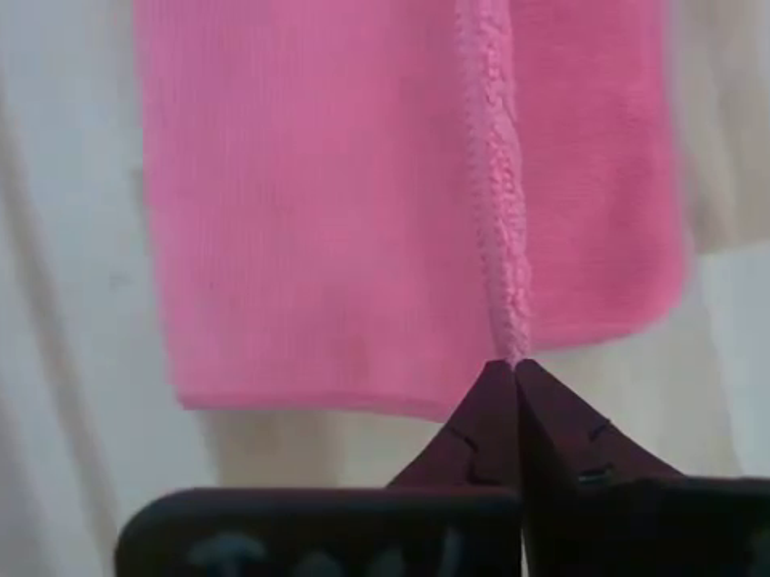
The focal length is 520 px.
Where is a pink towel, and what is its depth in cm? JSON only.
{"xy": [320, 149], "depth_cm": 16.2}
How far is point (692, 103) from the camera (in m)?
0.176
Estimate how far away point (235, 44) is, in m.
0.160
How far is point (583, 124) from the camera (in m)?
0.165
